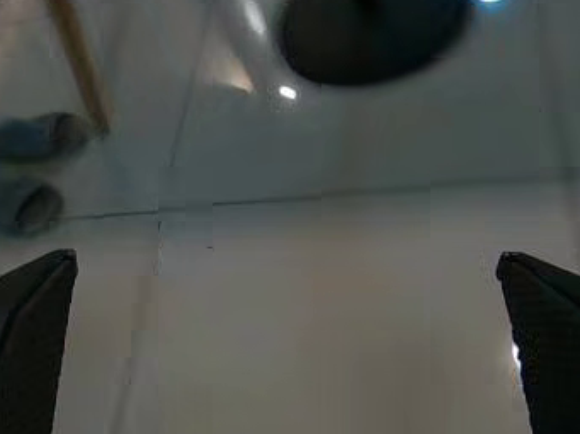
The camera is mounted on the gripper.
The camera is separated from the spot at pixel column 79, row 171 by 111.9 cm.
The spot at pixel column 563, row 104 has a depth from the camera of 94.4 cm.
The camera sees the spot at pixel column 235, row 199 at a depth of 99.5 cm.
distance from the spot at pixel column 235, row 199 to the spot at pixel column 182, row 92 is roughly 26.1 cm
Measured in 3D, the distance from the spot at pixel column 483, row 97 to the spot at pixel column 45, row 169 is 70.2 cm.
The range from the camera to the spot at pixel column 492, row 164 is 92.2 cm.
